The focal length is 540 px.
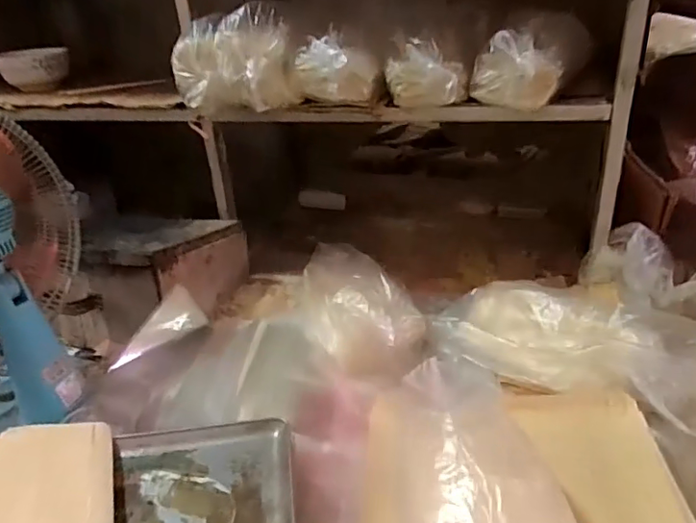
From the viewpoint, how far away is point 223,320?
100.1 centimetres

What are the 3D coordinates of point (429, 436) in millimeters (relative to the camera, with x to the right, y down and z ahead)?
(76, 164, 504)

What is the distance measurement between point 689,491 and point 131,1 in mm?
1659

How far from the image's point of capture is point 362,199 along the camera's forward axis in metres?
1.518

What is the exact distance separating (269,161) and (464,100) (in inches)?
29.64

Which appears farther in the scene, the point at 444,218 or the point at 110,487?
the point at 444,218

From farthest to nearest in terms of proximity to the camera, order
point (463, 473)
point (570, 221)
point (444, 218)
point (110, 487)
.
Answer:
point (444, 218)
point (570, 221)
point (110, 487)
point (463, 473)

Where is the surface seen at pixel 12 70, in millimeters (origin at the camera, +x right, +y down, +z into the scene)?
(-770, -438, 1237)

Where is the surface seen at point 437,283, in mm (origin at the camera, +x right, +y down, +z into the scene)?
(177, 43, 1064)

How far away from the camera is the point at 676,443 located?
0.729 metres

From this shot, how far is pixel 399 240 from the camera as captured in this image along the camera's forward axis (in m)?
1.415

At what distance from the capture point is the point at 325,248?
1.102 metres

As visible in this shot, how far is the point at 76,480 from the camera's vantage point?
55.2 cm

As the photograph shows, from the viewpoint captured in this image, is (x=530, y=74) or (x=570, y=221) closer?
(x=530, y=74)

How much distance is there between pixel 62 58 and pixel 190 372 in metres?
0.836

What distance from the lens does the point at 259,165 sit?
5.075 ft

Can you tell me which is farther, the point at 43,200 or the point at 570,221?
the point at 570,221

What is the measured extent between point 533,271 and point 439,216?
0.390 metres

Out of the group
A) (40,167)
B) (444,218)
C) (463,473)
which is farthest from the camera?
(444,218)

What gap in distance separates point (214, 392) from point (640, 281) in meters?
0.699

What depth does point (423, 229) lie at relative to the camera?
4.682ft

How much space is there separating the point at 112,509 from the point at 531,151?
3.772 ft

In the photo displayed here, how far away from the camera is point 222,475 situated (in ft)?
1.974
